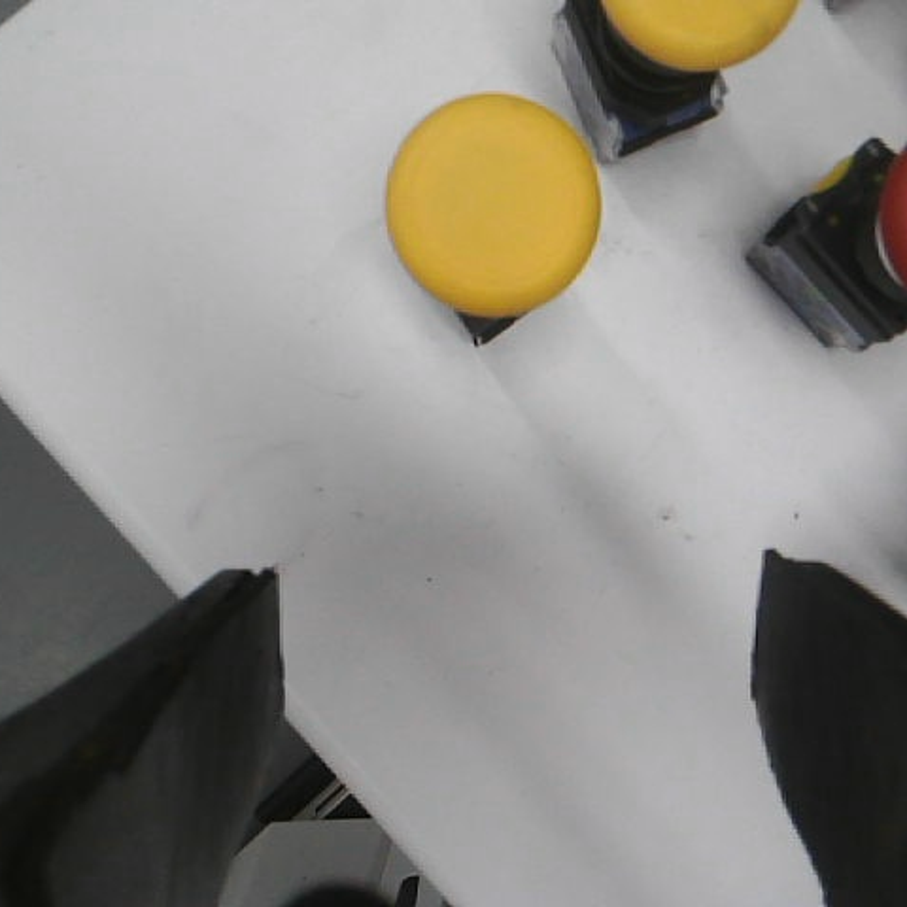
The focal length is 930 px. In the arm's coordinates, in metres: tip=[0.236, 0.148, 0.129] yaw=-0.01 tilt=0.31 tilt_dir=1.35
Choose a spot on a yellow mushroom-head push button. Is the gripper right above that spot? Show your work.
Yellow mushroom-head push button: at (635, 85)
Spot straight below the gripper: (470, 513)
Gap right in the picture ≈ 0.030 m
Gap up in the picture ≈ 0.099 m
Picture right, in the arm's axes = (cos(yaw), sin(yaw)) = (cos(-0.01), sin(-0.01)) = (1.000, -0.010)
Picture up, in the arm's axes = (-sin(yaw), cos(yaw)) = (0.010, 1.000)
Move = gap right × picture right + gap up × picture up = 0.030 × (1.000, -0.010) + 0.099 × (0.010, 1.000) = (0.031, 0.099) m
Goal = tip + move = (0.236, 0.148) + (0.031, 0.099) = (0.267, 0.247) m
Length of the move = √(0.031² + 0.099²) = 0.104 m
Lined up (within 0.02 m)? 0.104 ≥ 0.02, so no
